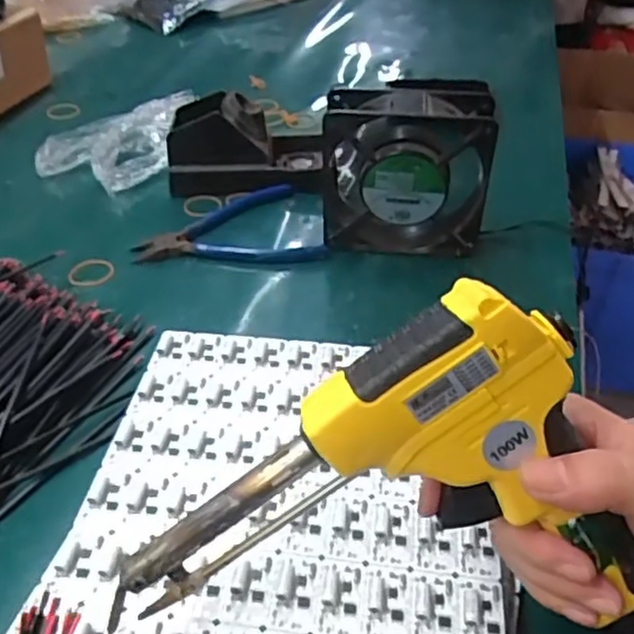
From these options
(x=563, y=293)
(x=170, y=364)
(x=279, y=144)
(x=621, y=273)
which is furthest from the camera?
(x=621, y=273)

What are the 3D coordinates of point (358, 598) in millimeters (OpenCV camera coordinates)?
(18, 119, 281)

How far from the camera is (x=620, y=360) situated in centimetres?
145.7

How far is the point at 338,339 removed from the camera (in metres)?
0.462

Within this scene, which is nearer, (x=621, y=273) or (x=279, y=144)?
(x=279, y=144)

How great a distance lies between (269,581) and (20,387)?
0.207m

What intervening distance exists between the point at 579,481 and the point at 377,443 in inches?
2.69

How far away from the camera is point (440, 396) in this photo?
21.8 cm

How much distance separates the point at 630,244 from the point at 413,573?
1.390m

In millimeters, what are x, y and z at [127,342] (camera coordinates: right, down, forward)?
(-125, 17, 438)

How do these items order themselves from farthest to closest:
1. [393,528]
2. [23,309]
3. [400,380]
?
[23,309] > [393,528] > [400,380]

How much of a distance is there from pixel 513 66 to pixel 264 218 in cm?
77.8

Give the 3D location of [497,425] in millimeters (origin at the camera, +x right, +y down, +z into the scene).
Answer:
(62, 37, 226)

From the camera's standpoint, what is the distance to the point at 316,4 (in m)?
1.112

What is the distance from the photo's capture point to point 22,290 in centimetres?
45.6

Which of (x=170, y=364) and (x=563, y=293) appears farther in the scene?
(x=563, y=293)

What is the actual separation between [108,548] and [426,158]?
12.77 inches

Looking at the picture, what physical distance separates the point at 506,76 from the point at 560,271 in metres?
0.756

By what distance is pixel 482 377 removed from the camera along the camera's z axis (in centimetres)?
21.8

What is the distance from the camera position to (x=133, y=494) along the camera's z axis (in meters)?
0.322

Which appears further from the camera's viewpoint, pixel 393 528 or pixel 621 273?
pixel 621 273

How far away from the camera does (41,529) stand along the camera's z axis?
34.4 cm

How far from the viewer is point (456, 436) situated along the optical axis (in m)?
0.225
